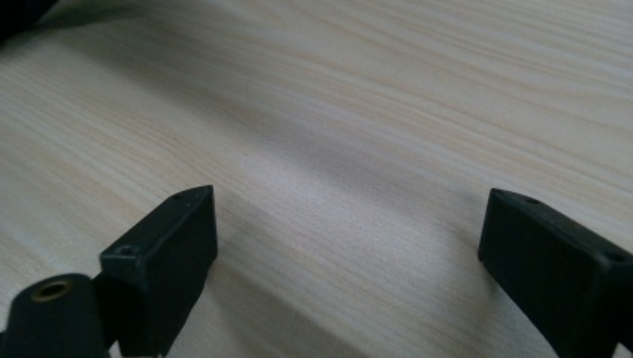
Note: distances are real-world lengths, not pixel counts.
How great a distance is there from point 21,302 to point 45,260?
69mm

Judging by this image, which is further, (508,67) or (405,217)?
(508,67)

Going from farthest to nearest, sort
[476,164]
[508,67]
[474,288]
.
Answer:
[508,67]
[476,164]
[474,288]

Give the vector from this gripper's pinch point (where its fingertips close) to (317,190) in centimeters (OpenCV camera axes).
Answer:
(-0.8, -0.3, 0.2)

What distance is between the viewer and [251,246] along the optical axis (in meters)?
0.105

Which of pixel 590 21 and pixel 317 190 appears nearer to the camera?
pixel 317 190

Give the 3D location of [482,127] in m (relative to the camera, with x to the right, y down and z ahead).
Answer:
(0.065, -0.020, 0.126)

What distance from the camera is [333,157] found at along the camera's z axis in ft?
0.395

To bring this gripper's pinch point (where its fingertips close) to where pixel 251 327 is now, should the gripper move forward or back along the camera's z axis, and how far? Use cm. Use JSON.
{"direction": "back", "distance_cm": 1.8}

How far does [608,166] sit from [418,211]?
0.240 ft

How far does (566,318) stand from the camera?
0.061m

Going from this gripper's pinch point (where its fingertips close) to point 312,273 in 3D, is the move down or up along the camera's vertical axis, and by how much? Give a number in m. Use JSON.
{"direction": "down", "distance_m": 0.023}

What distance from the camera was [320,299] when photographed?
9.7cm

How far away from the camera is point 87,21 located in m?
0.160

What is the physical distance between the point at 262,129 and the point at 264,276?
5.7 centimetres

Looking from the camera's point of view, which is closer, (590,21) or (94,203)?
(94,203)

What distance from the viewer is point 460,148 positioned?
0.122m

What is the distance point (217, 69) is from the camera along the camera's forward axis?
0.467ft

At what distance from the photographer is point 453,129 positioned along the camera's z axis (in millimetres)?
126

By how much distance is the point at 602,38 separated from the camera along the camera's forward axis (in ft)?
0.489

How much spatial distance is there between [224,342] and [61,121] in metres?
0.110

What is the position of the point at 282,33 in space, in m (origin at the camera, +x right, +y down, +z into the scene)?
(-0.016, -0.069, 0.153)

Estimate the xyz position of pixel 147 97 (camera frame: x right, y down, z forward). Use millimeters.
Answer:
(-71, -34, 135)

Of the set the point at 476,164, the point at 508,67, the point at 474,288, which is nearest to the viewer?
the point at 474,288

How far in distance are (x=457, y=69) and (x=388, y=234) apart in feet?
0.275

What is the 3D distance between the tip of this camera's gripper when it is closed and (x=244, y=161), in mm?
38

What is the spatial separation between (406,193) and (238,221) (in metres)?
0.059
